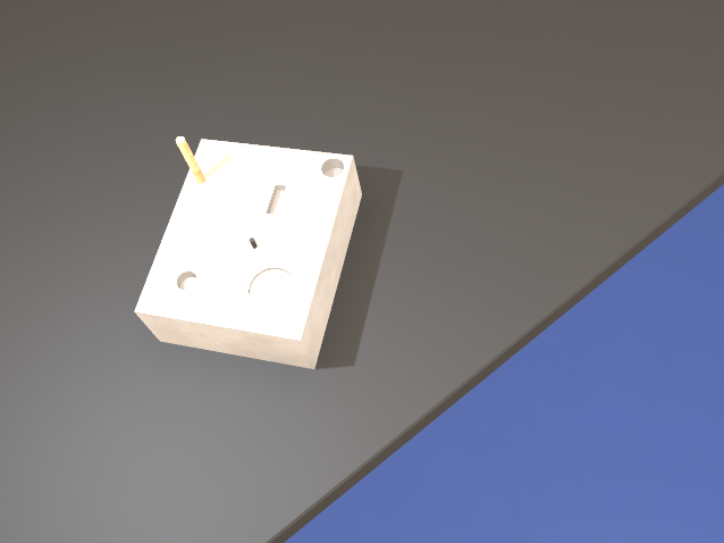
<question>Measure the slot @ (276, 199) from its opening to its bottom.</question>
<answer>About 9 mm</answer>
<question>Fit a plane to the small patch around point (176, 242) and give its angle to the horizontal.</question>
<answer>About 0 degrees</answer>
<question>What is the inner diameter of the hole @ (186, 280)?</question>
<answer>About 19 mm</answer>
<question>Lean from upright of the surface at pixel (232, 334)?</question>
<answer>About 0 degrees</answer>
